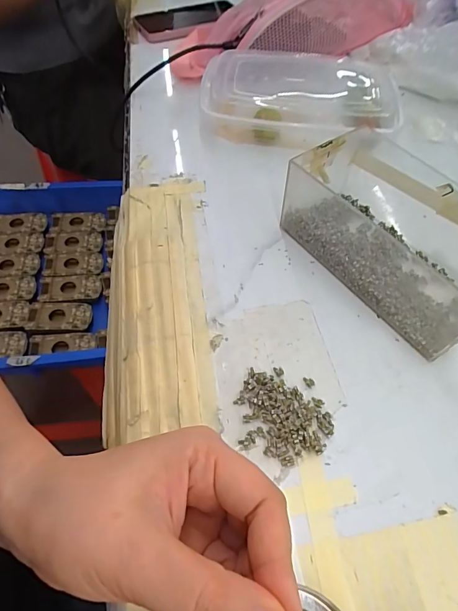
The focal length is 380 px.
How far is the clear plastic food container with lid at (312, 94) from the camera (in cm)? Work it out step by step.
Endpoints: (200, 95), (400, 107)
Real size ≈ 22.7 cm
Apparent size = √((400 - 200)² + (107 - 95)²) = 200 px
Depth = focal length × real size / apparent size = 380 × 22.7 / 200 = 43.1 cm
